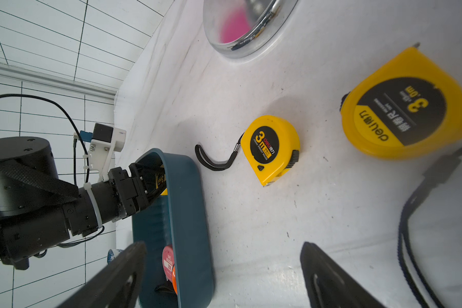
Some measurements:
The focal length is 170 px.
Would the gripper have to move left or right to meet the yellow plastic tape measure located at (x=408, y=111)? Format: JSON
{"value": "right"}

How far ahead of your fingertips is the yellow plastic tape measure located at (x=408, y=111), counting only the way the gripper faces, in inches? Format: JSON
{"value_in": 1.5}

